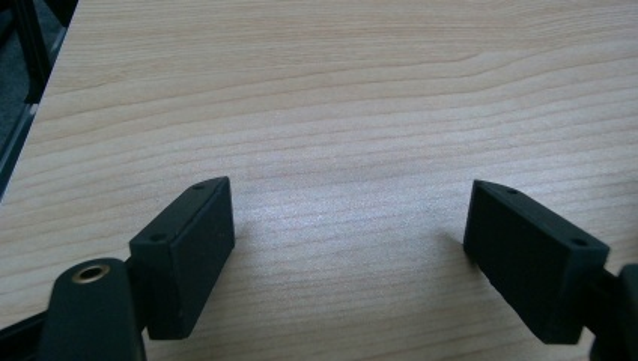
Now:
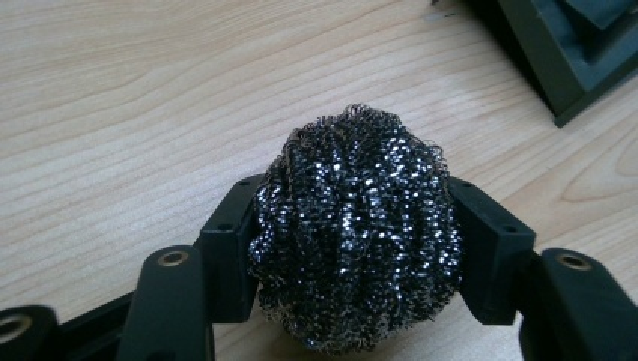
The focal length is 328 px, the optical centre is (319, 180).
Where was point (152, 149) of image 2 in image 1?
[498, 125]
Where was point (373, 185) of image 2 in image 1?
out of view
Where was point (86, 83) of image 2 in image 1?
[421, 52]
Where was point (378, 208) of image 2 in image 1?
out of view
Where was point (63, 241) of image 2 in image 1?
[420, 191]
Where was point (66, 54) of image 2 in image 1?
[399, 25]
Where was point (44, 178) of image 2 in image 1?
[393, 127]
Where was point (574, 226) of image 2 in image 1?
out of view
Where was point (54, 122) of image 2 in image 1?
[396, 79]
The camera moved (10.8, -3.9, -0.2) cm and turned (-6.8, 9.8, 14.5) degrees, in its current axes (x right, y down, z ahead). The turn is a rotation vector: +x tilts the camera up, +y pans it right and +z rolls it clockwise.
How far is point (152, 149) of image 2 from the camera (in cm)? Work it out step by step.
Same point in image 1: (498, 125)
Lens distortion: small
Without the rotation = (498, 125) rotated by (6.8, -9.8, -14.5) degrees = (413, 55)
Shift in x = 413 - 152 = 261 px
Pixels from centre = 413 - 319 = 94 px
Depth = (focal length × move right - pixels from centre × move ahead) / shift = (328 × 10.8 - 94 × (-0.2)) / 261 = (3542.4 - (-18.8)) / 261 = 3561.2 / 261 = 13.6 cm
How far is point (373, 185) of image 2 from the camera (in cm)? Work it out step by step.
Same point in image 1: out of view, so can't triangulate
Depth by eye ≈ 7.3 cm
